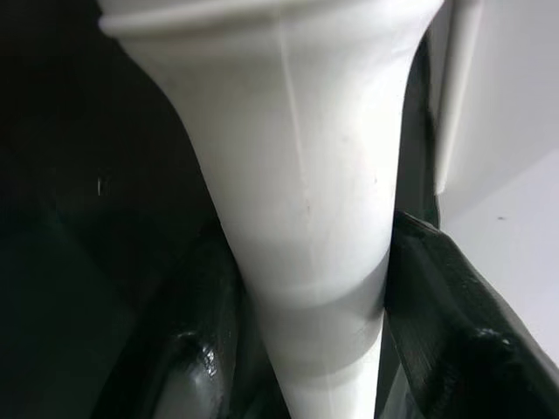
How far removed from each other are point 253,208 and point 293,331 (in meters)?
0.03

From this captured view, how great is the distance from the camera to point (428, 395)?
64mm

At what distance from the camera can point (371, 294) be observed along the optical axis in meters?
0.07

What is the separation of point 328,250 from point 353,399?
0.197 ft

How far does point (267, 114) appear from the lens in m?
0.05

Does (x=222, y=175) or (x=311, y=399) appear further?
(x=311, y=399)

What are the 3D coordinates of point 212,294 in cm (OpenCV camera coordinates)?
(-1.2, 1.5, 6.2)

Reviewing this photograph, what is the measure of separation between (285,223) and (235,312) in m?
0.02

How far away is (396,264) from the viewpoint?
0.238 feet

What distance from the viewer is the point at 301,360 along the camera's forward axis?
0.286 feet

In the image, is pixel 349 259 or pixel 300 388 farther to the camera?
pixel 300 388

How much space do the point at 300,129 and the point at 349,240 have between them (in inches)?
0.88

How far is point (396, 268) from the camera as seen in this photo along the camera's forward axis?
7.3 cm

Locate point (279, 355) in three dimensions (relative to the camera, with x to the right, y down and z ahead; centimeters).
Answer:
(-0.1, 3.7, 9.0)

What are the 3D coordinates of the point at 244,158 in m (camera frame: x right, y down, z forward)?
(-0.006, -0.008, 0.056)

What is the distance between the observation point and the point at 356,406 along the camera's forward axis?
0.339 feet

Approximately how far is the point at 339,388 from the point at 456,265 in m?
0.05

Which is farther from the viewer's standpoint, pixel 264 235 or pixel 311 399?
pixel 311 399

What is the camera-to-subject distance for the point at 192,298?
61 millimetres

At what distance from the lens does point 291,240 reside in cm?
6.3
